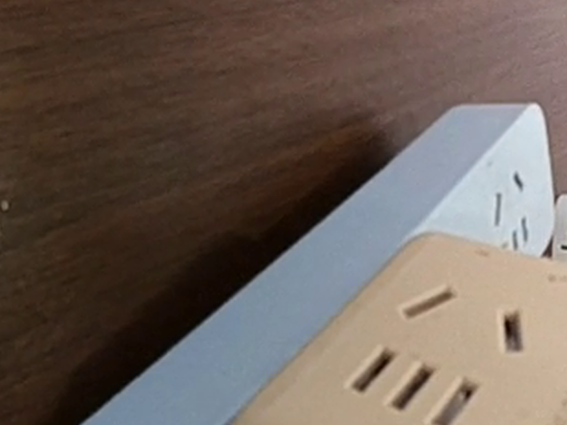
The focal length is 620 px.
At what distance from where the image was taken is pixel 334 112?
6.12 inches

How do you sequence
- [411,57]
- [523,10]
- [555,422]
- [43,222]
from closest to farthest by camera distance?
[555,422] < [43,222] < [411,57] < [523,10]

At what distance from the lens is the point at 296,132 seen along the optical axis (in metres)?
0.145

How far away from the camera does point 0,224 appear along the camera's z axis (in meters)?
0.092

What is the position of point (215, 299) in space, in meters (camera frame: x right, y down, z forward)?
(-0.014, 0.018, 0.128)

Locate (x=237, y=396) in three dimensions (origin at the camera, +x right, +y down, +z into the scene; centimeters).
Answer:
(-0.7, 2.7, 8.7)

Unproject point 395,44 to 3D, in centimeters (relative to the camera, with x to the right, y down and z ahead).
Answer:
(3.3, -5.0, 17.6)

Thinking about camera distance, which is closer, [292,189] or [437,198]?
[437,198]

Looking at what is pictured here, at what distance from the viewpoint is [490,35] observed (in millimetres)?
230

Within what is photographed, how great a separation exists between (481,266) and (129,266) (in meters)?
0.062

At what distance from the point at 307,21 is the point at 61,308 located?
90mm

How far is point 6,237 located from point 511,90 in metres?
0.214

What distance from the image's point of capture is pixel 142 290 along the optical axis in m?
0.113

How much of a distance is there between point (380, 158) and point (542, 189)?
0.151ft

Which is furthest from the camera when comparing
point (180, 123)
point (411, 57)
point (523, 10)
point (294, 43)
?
point (523, 10)

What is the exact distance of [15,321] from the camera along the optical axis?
3.71 inches

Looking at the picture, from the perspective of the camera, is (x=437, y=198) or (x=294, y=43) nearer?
(x=437, y=198)

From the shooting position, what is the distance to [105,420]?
0.089 m

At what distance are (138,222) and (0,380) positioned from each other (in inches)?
1.51

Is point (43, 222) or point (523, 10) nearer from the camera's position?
point (43, 222)

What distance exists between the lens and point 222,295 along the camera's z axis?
0.423 feet

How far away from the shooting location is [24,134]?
95 millimetres

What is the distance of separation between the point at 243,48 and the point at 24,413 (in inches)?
3.39
